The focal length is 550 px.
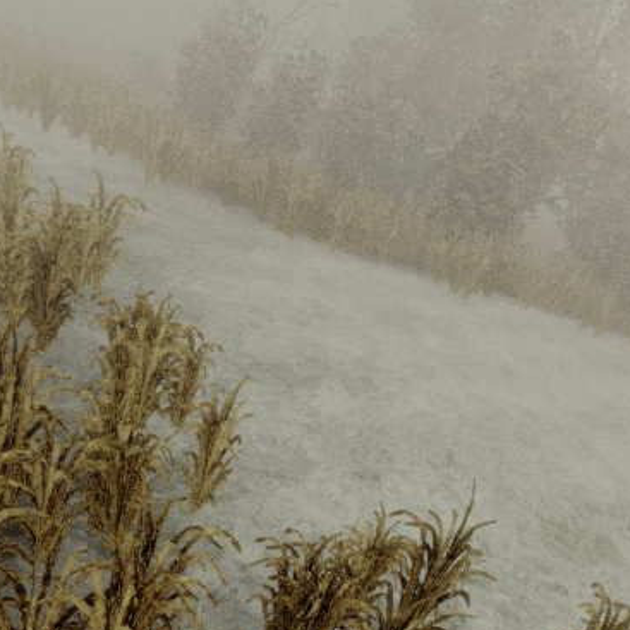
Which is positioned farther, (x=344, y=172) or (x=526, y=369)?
(x=344, y=172)

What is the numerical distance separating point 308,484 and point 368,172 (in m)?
18.7

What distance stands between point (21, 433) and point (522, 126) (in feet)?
58.8

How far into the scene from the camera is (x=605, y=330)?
59.1ft

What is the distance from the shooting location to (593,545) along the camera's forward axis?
7124 millimetres

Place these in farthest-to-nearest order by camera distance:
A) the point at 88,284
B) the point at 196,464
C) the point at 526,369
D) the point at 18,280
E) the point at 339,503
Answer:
1. the point at 526,369
2. the point at 88,284
3. the point at 18,280
4. the point at 339,503
5. the point at 196,464

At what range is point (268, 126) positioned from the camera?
2377 cm

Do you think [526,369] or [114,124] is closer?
[526,369]

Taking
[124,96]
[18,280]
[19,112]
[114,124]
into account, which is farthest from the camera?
[124,96]

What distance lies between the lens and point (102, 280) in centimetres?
972

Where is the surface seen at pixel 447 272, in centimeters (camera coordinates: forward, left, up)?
(1858, -445, 133)

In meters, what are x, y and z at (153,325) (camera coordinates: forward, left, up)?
(6.06, 1.71, -0.15)

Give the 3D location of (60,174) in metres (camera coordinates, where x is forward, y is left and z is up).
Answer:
(16.10, 6.77, 3.61)

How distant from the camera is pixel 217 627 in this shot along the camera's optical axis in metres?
4.35

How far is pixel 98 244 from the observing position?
369 inches

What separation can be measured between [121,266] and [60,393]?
4794mm

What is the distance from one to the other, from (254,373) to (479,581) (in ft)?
15.2

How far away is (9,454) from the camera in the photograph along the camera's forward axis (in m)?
3.49

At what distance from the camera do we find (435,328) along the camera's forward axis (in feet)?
45.7

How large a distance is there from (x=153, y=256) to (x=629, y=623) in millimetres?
10869

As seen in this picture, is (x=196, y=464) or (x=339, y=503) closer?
(x=196, y=464)

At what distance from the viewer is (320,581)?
157 inches

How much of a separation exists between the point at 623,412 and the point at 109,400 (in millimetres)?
12021
